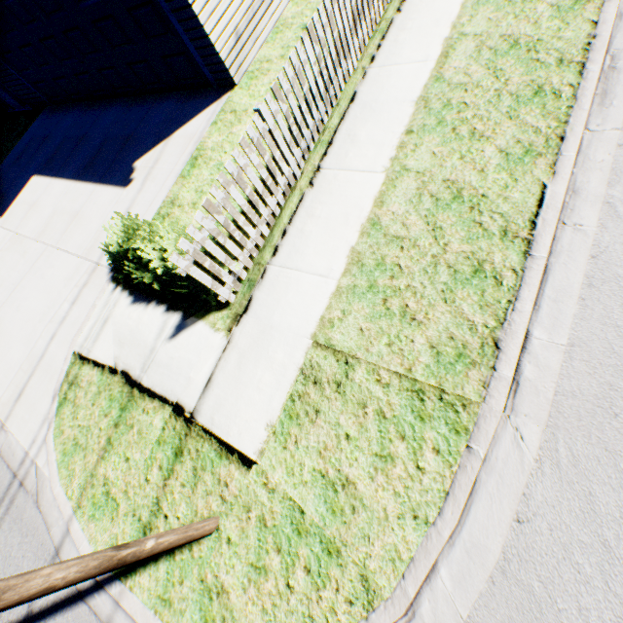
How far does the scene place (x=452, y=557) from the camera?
8.79ft

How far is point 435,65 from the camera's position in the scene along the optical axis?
4875 millimetres

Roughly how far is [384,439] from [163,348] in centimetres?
347

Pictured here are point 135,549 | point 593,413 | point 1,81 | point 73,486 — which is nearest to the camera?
point 135,549

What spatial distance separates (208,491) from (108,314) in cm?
371

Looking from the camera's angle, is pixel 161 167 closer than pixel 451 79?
No

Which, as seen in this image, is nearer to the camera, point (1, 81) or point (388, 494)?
point (388, 494)

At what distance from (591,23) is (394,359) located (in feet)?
17.0

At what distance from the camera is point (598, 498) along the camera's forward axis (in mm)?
2508

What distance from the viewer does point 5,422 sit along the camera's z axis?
5.58m

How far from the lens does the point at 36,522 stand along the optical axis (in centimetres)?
449

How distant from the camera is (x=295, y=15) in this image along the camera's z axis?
7.39 m

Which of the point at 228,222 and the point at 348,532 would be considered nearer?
the point at 348,532

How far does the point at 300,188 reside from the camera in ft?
16.3

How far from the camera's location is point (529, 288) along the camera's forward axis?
3.18 m

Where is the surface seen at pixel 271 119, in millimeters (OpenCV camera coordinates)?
(-557, -2650, 4293)

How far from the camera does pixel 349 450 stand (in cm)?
323

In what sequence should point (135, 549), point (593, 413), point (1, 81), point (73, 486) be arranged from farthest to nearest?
point (1, 81) > point (73, 486) > point (593, 413) > point (135, 549)

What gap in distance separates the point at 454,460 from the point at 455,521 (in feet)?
1.57

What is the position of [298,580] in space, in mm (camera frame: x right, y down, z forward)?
(-125, 2557, 2959)

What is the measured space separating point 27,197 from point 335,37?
9810 mm

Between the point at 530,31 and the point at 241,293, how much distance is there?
5563 mm

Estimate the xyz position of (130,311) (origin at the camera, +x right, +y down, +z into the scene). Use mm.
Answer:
(-3114, -8, 5371)
